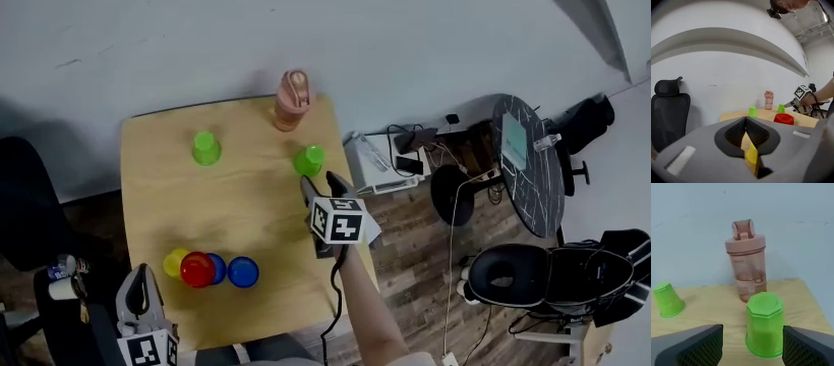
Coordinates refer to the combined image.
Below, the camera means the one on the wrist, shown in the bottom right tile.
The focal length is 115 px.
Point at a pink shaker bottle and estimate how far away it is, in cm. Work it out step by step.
Pixel: (746, 262)
Opposite edges: (731, 264), (764, 254)
Apparent size = sqrt((764 - 731)^2 + (264 - 254)^2) = 34 px
Real size ≈ 7.1 cm
Distance from the camera = focal length * real size / apparent size = 115 * 7.1 / 34 = 24.0 cm
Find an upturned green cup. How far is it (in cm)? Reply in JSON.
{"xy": [764, 324], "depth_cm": 12.8}
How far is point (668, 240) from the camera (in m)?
0.370
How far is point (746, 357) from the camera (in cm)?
14.5
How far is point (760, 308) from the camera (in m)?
0.134
